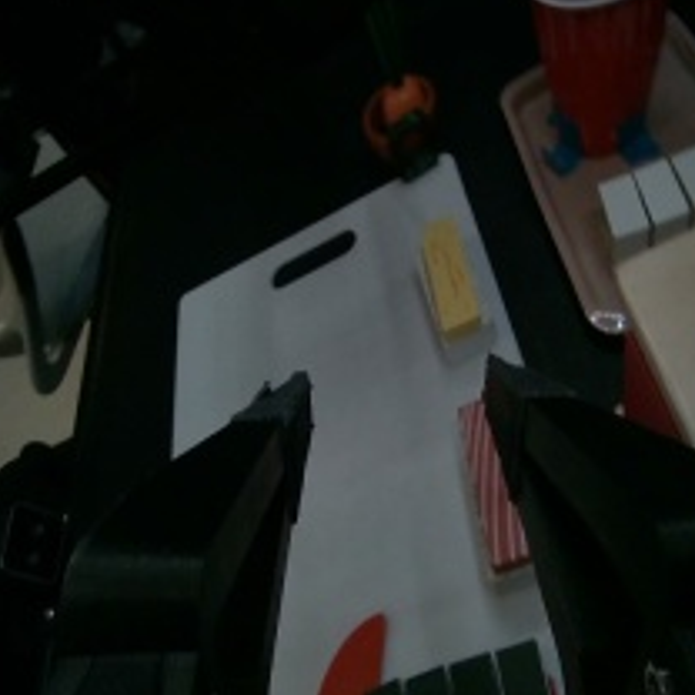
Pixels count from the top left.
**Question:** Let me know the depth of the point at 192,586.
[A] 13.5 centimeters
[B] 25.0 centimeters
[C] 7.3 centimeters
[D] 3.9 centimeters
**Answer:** C

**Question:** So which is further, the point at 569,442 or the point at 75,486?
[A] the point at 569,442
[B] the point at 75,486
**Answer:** B

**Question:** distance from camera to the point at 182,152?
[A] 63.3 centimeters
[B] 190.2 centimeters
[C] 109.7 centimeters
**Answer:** A

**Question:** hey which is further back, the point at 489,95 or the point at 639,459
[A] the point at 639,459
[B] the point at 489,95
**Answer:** B

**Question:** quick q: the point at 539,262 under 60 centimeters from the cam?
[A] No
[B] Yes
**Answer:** B

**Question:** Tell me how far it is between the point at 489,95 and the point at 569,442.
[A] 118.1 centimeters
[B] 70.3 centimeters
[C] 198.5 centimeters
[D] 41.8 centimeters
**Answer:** D

